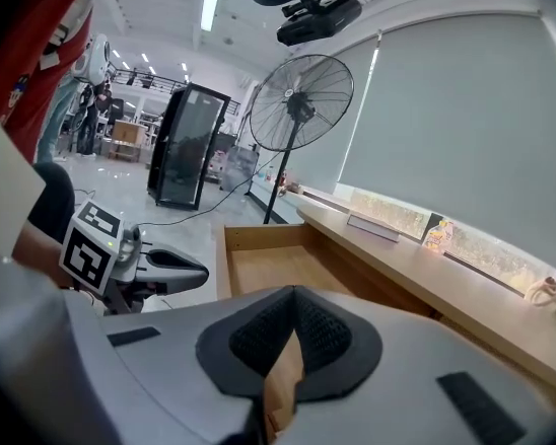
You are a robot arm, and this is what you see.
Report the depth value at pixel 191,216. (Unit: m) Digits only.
1.259
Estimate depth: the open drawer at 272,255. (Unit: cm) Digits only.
37.7
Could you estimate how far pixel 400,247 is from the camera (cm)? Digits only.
30.9
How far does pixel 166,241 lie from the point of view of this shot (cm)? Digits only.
82.6
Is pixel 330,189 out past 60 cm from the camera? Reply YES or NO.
YES
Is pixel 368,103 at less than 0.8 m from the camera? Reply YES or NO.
NO
